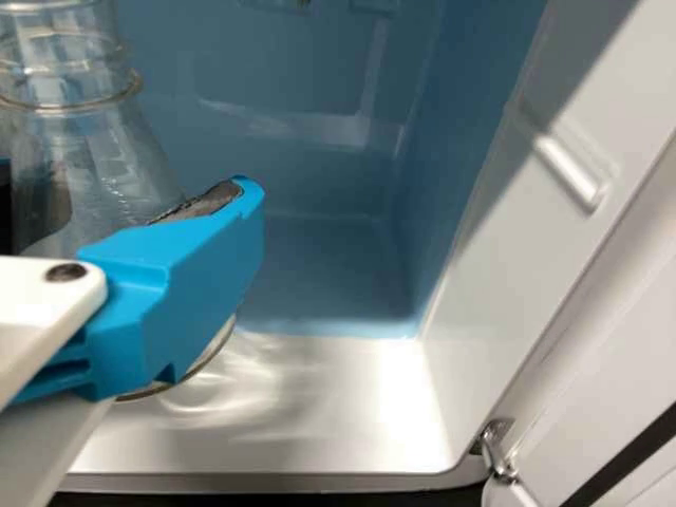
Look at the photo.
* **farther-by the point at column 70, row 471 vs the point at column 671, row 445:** 6.9 cm
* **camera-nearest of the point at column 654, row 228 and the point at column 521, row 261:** The point at column 654, row 228
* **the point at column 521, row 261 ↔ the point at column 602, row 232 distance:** 4.6 cm
